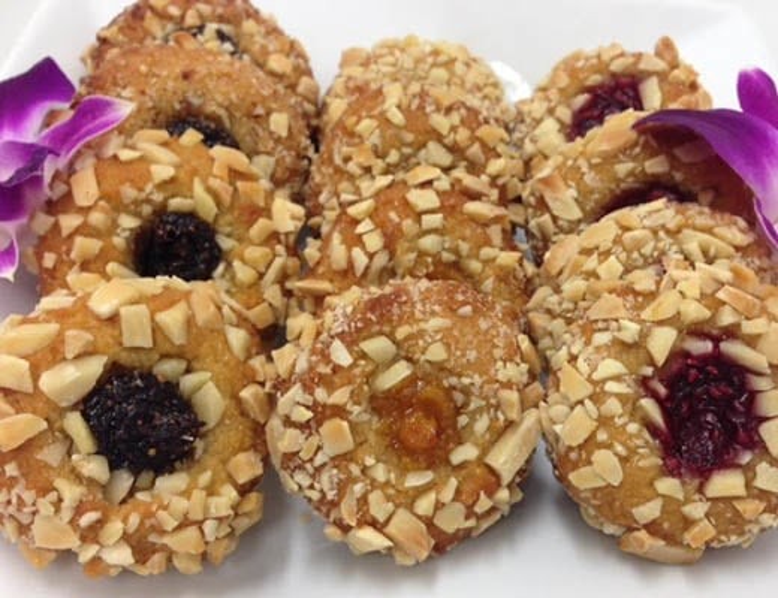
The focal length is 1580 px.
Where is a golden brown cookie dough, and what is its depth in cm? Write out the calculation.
Position in the image: (409, 416)
Edge pixels: (349, 544), (469, 287)
Apparent size = √((469 - 349)² + (544 - 287)²) = 284 px
True size ≈ 6.7 cm
Depth = focal length × true size / apparent size = 1580 × 6.7 / 284 = 37.3 cm
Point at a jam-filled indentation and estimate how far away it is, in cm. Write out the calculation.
Position in the image: (141, 422)
Edge pixels: (90, 393), (193, 452)
Apparent size = √((193 - 90)² + (452 - 393)²) = 119 px
True size ≈ 2.8 cm
Depth = focal length × true size / apparent size = 1580 × 2.8 / 119 = 37.2 cm
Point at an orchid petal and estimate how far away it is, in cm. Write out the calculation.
Position in the image: (84, 126)
Edge pixels: (48, 147), (123, 100)
Apparent size = √((123 - 48)² + (147 - 100)²) = 89 px
True size ≈ 2.3 cm
Depth = focal length × true size / apparent size = 1580 × 2.3 / 89 = 40.8 cm
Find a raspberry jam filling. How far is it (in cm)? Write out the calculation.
Position in the image: (703, 411)
Edge pixels: (700, 338), (706, 476)
Apparent size = √((706 - 700)² + (476 - 338)²) = 138 px
True size ≈ 3.2 cm
Depth = focal length × true size / apparent size = 1580 × 3.2 / 138 = 36.6 cm
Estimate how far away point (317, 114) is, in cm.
47.0
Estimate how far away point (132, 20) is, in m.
0.462
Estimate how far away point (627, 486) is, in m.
0.372
